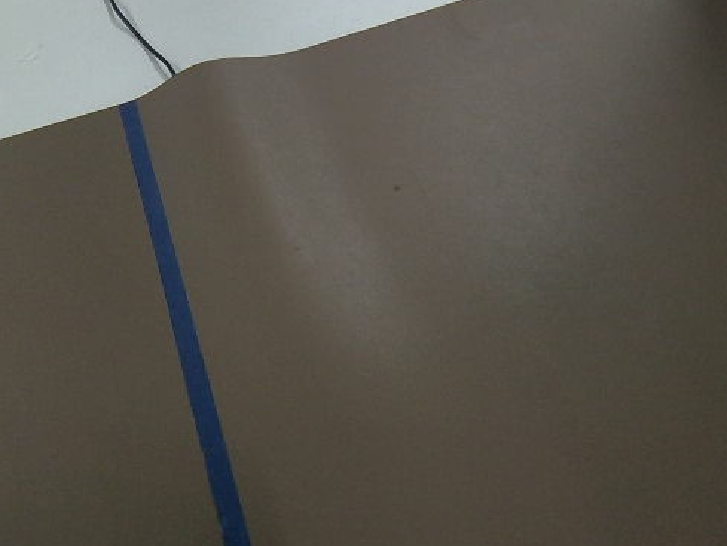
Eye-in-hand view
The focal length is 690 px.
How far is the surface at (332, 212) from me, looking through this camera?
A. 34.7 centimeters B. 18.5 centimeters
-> A. 34.7 centimeters
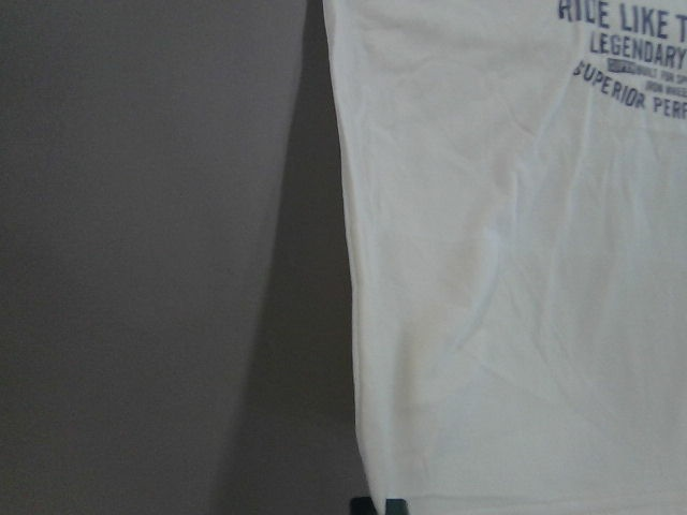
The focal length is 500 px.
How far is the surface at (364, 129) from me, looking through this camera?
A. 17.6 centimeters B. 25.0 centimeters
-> B. 25.0 centimeters
